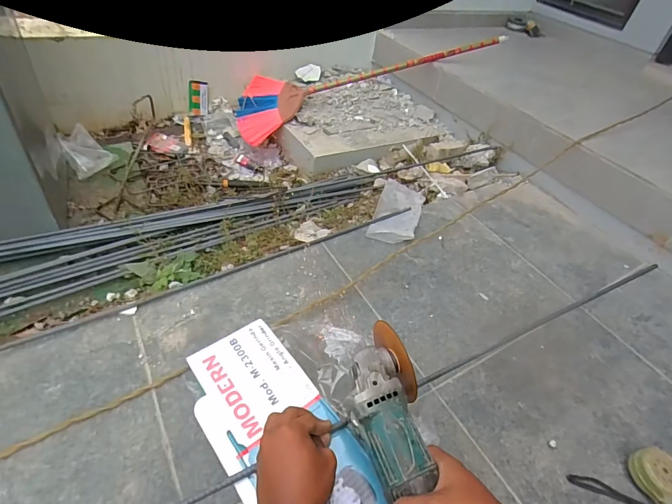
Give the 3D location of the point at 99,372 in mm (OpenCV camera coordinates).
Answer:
(-373, 190, 605)

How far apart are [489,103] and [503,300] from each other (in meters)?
0.656

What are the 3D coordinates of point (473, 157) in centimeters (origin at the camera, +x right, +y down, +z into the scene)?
(41.7, -28.7, 116.5)

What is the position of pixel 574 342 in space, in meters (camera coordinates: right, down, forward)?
(0.452, 0.171, 0.727)

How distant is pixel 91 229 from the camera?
0.846 metres

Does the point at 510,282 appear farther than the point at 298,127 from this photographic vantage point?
No

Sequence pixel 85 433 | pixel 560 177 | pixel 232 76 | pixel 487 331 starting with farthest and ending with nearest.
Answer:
1. pixel 232 76
2. pixel 560 177
3. pixel 487 331
4. pixel 85 433

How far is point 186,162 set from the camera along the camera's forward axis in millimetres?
1123

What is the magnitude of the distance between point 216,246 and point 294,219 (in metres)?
0.197

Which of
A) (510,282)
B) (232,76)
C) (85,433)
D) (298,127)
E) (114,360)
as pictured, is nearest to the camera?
(85,433)

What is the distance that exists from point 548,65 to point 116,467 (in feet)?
5.867

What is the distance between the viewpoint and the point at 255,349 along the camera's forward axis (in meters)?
0.535

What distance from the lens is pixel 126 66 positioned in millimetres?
1136

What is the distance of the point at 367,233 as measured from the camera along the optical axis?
87.5cm

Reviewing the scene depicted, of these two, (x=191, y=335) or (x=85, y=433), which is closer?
(x=85, y=433)

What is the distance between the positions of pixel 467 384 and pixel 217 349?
41.2 cm

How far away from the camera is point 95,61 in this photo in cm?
108.3

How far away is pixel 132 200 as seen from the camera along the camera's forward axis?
0.959 m

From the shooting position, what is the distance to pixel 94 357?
625mm

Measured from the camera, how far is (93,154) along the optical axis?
1.046 meters

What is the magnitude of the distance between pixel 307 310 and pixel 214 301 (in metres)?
0.176

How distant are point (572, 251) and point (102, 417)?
99.8 cm
